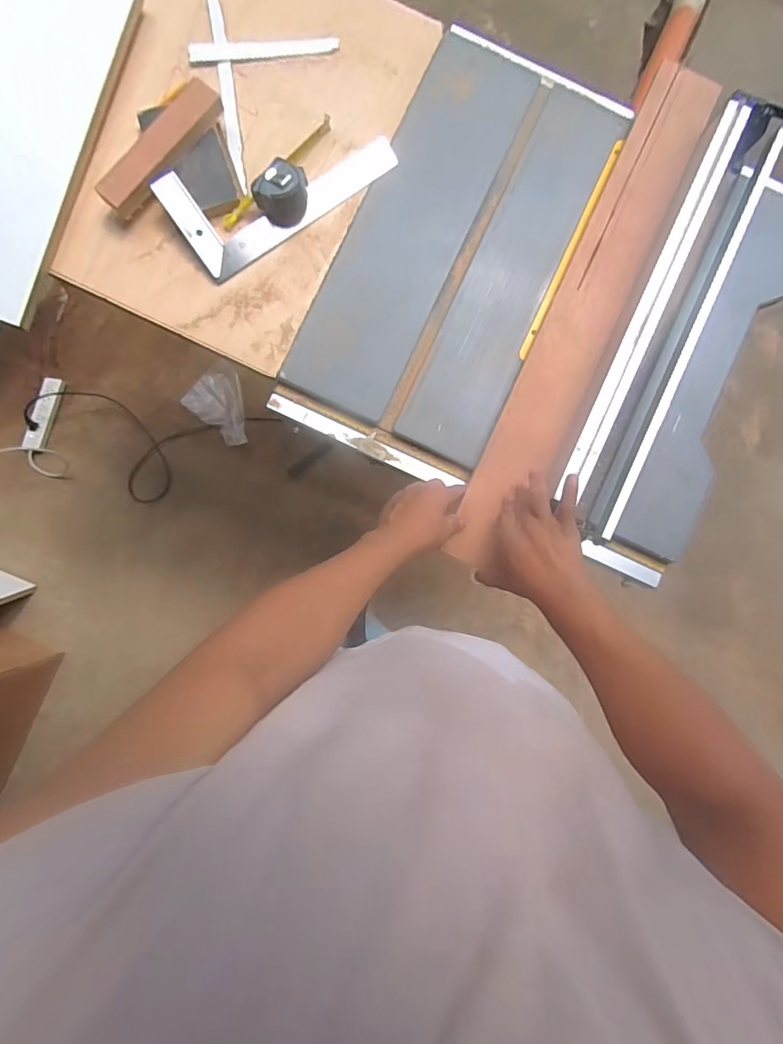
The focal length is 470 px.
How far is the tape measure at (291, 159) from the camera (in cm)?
61.6
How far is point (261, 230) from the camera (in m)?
0.612
